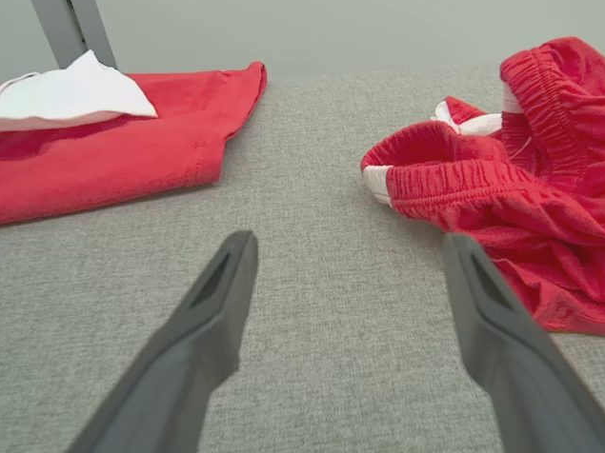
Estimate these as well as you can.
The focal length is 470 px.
How much distance separates the camera from the spot at (246, 197)? -> ~25.2 cm
How much distance separates the camera from the spot at (114, 15)? -> ~61.3 cm
How much distance separates the camera from the spot at (425, 311)? -> ~19.2 cm
How much distance separates the camera from the spot at (359, 117)? -> ~31.8 cm
How much distance separates the camera from the spot at (466, 321)? -> ~8.6 cm
How much distance separates the camera from the spot at (601, 128)? -> ~17.8 cm
Does the spot at (41, 346) lie beyond 14 cm of the camera? Return a boolean. -> true
Please estimate how far the spot at (359, 117) lies from the spot at (466, 321). -> ~25.0 cm
